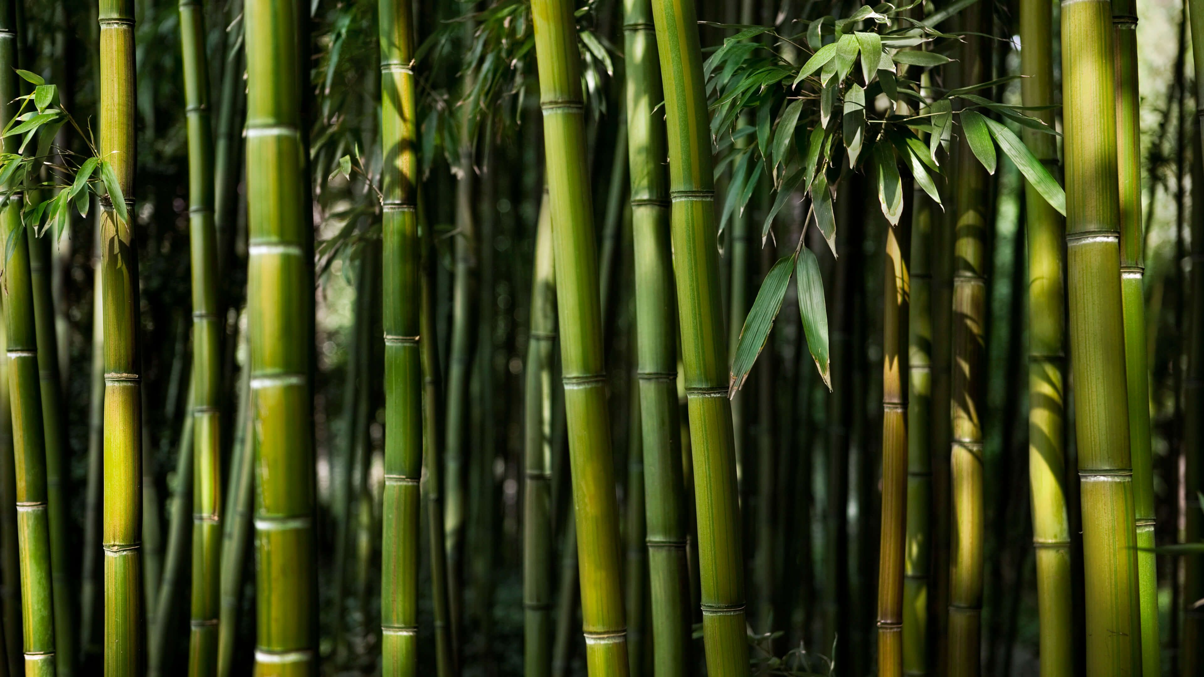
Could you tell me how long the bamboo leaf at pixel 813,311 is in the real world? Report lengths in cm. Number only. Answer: 17.4
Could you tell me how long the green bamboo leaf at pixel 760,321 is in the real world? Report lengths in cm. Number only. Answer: 18.6
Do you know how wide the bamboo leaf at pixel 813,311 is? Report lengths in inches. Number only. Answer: 1.3
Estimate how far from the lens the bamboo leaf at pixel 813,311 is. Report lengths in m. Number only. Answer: 1.497
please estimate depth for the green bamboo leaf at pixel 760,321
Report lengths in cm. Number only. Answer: 151.9
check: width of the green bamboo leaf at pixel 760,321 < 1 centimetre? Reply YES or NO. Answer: NO.
